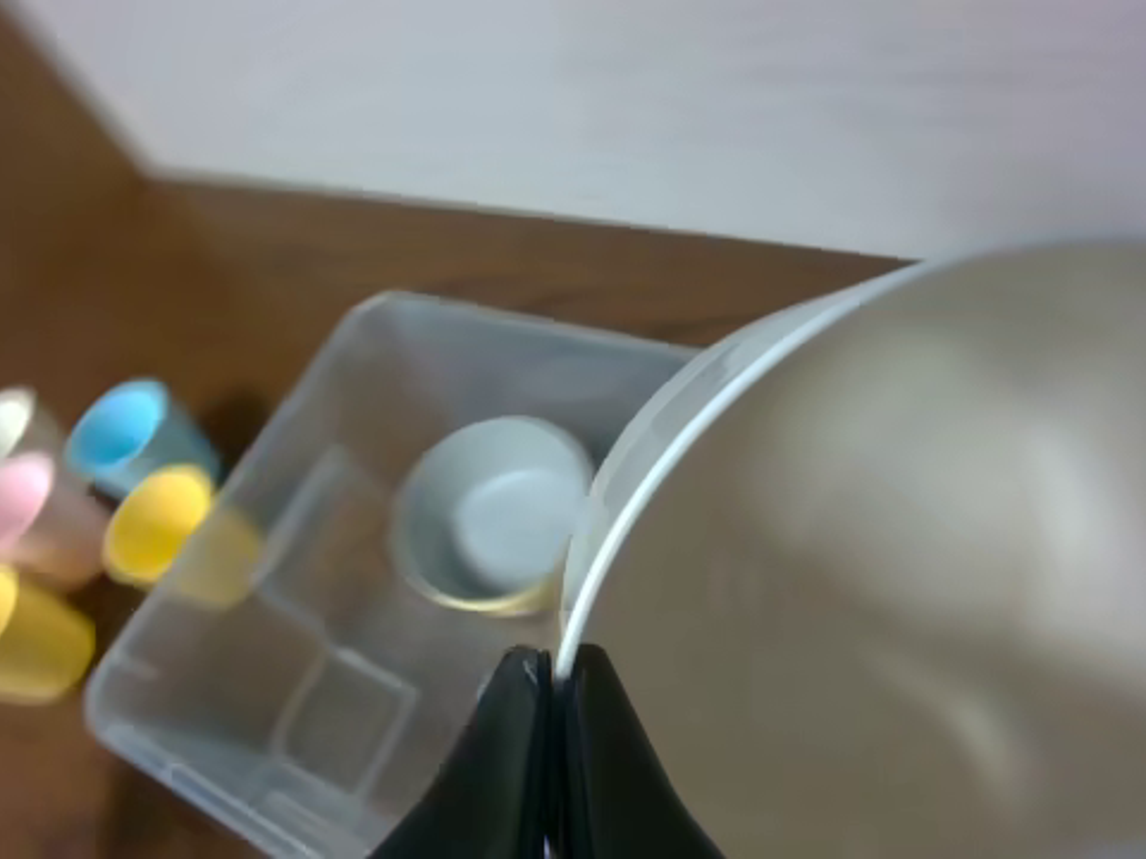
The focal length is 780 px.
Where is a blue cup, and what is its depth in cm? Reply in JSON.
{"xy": [137, 437], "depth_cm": 59.0}
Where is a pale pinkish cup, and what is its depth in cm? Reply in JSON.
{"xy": [32, 523], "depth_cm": 53.2}
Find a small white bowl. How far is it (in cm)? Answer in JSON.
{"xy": [493, 492], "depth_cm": 49.9}
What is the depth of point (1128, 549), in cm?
13.0
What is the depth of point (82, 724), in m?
0.531
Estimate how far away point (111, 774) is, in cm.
50.2
